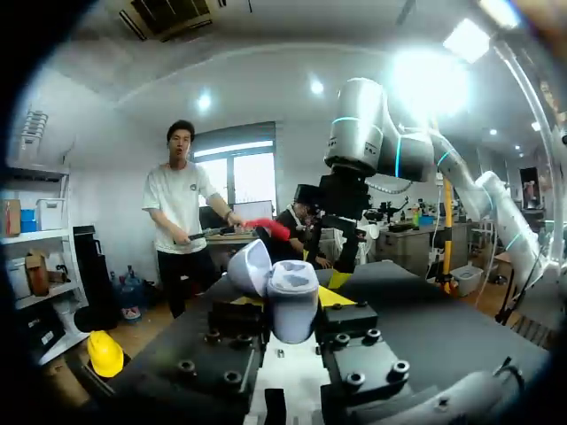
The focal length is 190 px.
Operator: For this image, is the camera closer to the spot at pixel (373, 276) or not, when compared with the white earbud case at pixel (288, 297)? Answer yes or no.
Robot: no
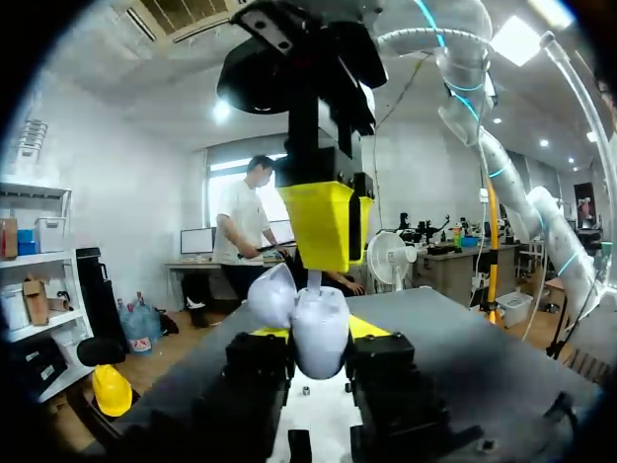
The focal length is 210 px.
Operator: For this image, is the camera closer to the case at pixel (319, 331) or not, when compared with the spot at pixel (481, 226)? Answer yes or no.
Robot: yes
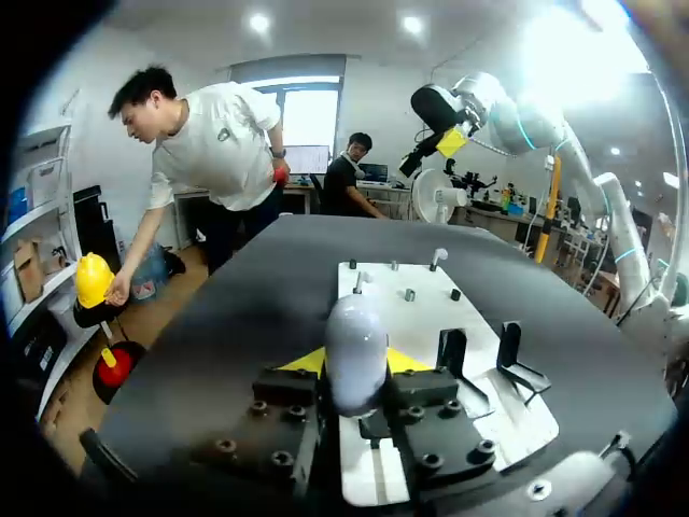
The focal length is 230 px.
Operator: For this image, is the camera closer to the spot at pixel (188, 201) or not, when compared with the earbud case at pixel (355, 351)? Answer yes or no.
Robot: no
